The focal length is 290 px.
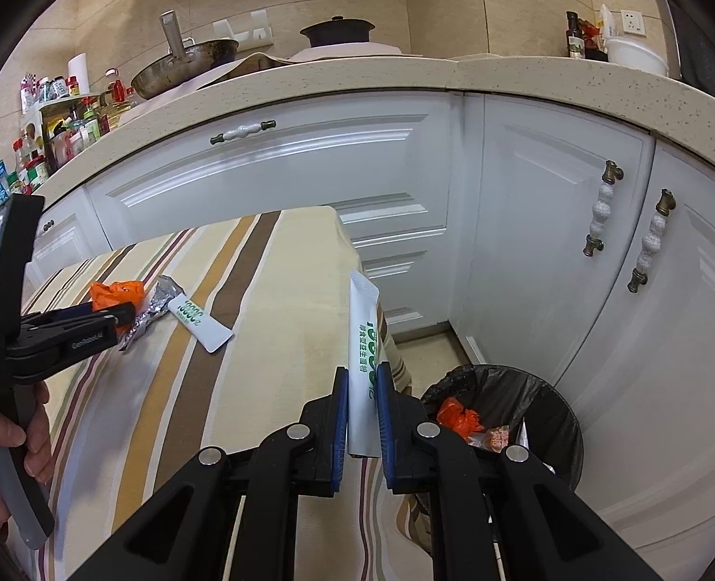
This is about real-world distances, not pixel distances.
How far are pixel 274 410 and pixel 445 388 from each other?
31.0 cm

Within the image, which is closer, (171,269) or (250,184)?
(171,269)

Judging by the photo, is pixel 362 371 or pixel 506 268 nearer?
pixel 362 371

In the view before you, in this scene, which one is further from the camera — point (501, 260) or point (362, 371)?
point (501, 260)

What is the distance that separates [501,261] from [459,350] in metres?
0.43

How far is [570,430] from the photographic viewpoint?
300 mm

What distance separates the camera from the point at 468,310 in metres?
0.69

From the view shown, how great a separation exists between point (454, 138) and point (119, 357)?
0.63 metres

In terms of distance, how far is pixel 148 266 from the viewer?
31.4cm

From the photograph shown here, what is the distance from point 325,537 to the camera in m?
0.09

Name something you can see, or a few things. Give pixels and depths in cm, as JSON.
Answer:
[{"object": "bin", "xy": [560, 412], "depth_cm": 33.1}, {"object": "small red-and-white wrapper", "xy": [497, 437], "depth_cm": 35.6}, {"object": "cabinets", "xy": [311, 176], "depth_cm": 50.9}]

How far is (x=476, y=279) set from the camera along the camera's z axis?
2.042 feet

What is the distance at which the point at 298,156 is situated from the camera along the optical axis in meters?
0.48

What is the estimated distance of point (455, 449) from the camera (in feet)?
0.22

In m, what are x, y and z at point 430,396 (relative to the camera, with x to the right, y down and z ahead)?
(0.103, 0.151, 0.382)

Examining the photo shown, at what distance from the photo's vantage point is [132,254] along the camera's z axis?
1.194ft

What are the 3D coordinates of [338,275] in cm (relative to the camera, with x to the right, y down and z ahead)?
(-1.6, -1.3, 24.6)

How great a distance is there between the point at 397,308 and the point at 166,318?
610 mm
